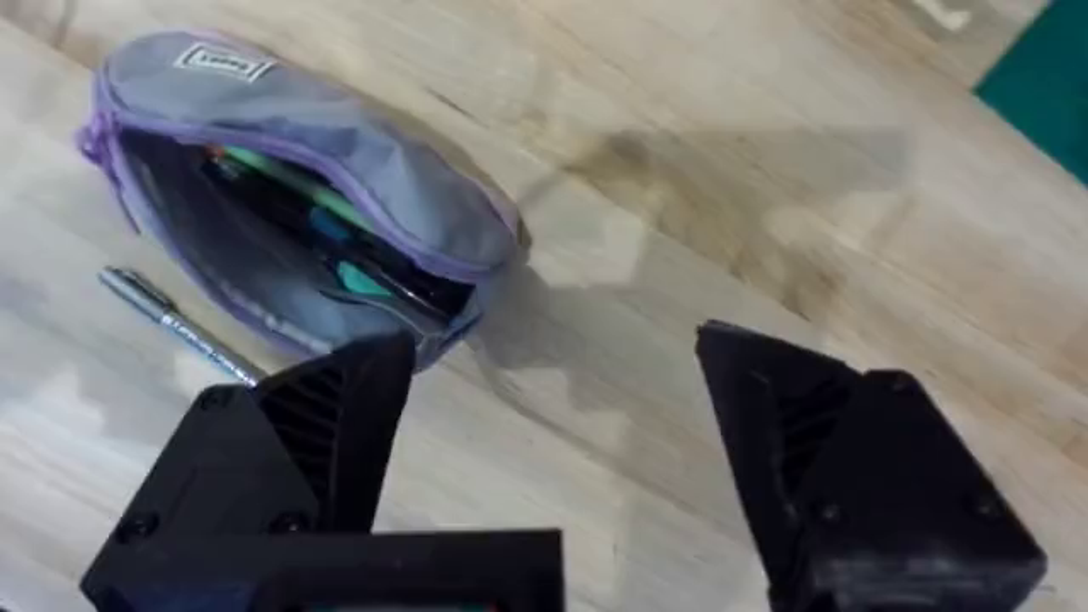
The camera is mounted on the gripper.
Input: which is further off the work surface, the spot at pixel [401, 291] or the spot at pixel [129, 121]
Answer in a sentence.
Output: Of the spot at pixel [401, 291] and the spot at pixel [129, 121], the spot at pixel [129, 121] is higher.
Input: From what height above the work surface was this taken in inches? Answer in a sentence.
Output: The camera is 14 inches above the work surface.
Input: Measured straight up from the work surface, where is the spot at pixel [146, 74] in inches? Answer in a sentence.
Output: The spot at pixel [146, 74] is 3 inches above the work surface.
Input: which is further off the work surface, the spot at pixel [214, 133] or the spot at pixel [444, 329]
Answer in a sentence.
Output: The one that's higher is the spot at pixel [214, 133].
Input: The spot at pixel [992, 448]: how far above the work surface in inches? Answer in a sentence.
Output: Relative to the work surface, the height of the spot at pixel [992, 448] is 0 inches.
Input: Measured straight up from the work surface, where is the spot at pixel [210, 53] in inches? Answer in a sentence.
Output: The spot at pixel [210, 53] is 2 inches above the work surface.
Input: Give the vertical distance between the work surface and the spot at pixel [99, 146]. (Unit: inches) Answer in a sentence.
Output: Measured up from the work surface, the spot at pixel [99, 146] is at 4 inches.
